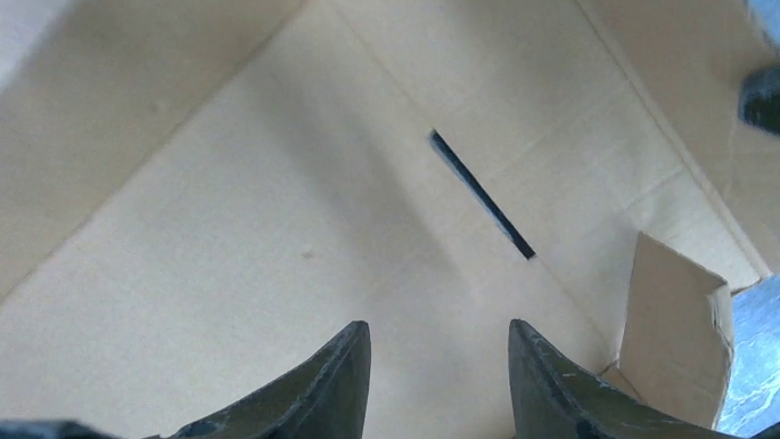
If the hand keeps moving straight where it points, how far until the fingertips are level with the box at (213, 203)? Reply in plain English. The remaining forward travel before the fingers are even with the box at (213, 203) is 0.059 m.
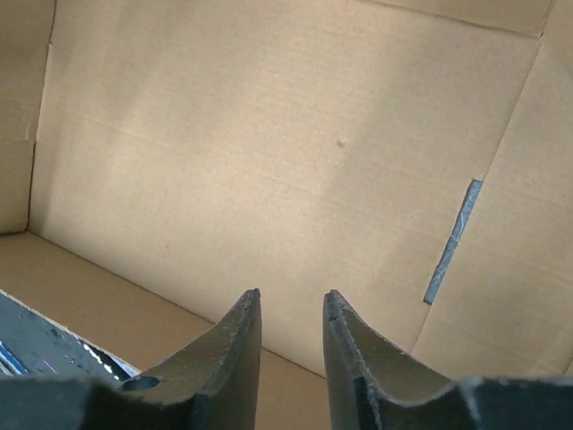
If the hand keeps moving straight where it points, how far until the fingertips are level with the box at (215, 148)? Reply in plain English. The remaining forward travel before the fingers are even with the box is 0.108 m.
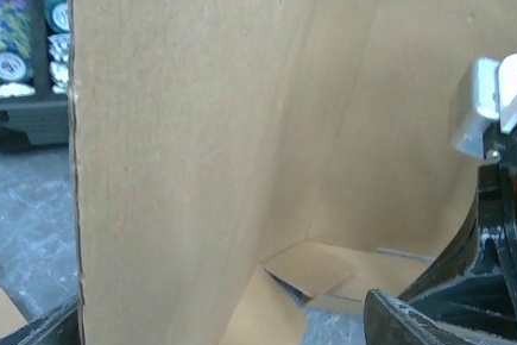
If the hand keeps moving straight where it points, how far until the fingertips are level with the box at (327, 167)? Reply in plain English. The remaining forward travel before the fingers are even with the box at (327, 167) is 0.214 m.
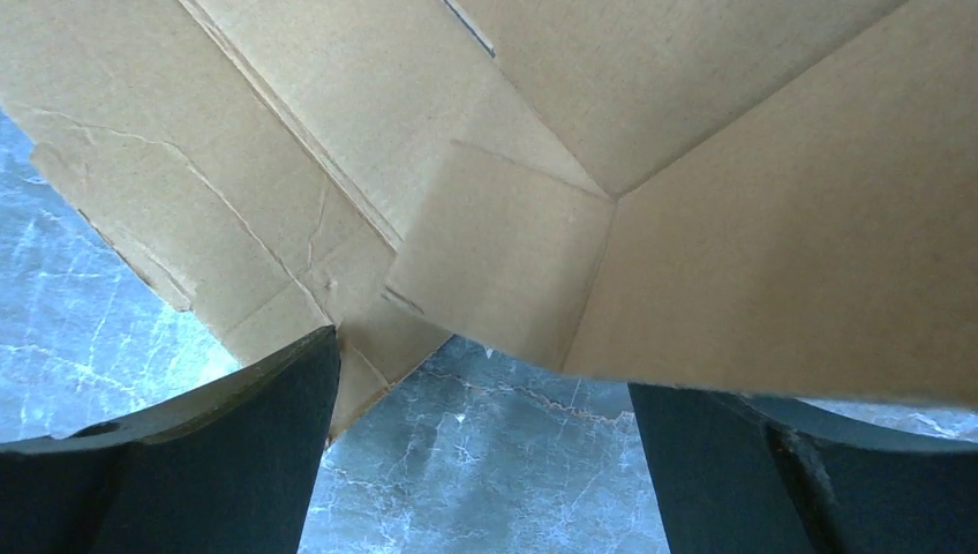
If the hand keeps moving straight where it points, how far until the fingertips are level with the box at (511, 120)? Reply in plain English. The remaining forward travel before the fingers are even with the box is 0.055 m.
